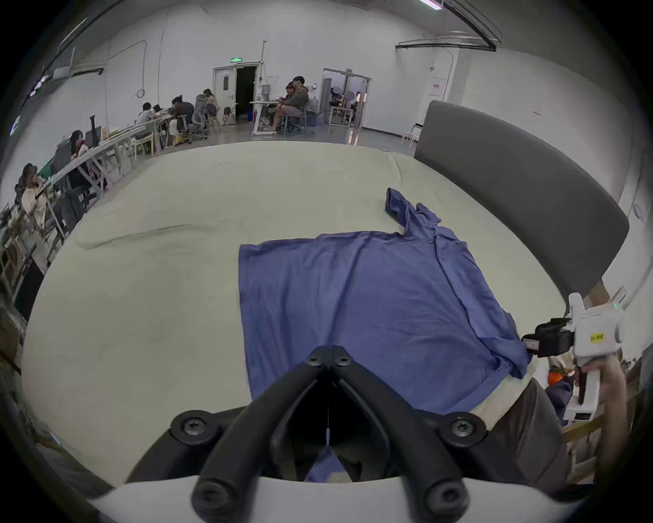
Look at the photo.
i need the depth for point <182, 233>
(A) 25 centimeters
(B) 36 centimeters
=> B
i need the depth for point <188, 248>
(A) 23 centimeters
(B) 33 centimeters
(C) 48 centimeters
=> B
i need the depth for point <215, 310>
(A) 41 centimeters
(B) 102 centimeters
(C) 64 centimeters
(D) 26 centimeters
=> D
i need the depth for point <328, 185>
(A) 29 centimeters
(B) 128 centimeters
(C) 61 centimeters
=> C
